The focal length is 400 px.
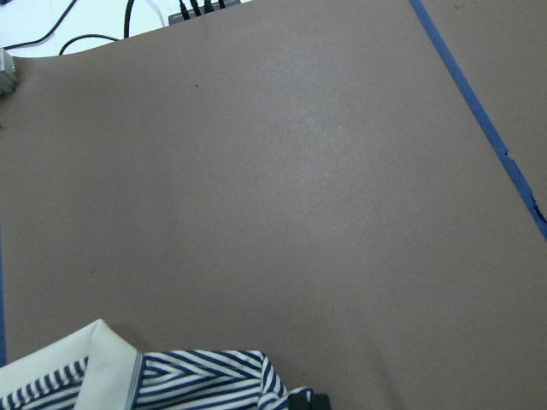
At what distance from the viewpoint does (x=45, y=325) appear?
286 mm

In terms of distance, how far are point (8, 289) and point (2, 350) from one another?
44 mm

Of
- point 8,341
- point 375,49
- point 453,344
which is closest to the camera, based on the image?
point 453,344

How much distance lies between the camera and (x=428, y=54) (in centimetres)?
34.6

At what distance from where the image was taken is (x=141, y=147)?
1.095 feet

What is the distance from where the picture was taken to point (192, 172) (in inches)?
12.67

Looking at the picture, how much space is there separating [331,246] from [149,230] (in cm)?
14.0

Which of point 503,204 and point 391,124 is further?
point 391,124

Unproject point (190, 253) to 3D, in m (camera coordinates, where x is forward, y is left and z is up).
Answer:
(0.297, 0.063, -0.037)

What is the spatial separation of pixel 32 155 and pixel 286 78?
0.23 metres

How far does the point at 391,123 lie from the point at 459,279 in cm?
13.3

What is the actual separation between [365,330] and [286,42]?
258 mm

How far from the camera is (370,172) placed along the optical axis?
310 mm

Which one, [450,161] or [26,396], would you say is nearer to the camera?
[26,396]

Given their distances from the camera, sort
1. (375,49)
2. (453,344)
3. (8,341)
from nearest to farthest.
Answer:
(453,344) → (8,341) → (375,49)

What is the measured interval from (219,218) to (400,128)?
16.3 cm

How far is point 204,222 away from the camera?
305 mm

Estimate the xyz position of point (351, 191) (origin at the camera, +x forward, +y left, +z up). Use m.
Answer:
(0.306, -0.060, 0.009)

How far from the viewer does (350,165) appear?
1.029ft

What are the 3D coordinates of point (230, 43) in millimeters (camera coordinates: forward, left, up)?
(367, 41, 149)

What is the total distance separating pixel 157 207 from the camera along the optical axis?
0.31 m

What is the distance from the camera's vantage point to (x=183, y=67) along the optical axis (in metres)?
0.36

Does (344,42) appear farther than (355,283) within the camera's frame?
Yes
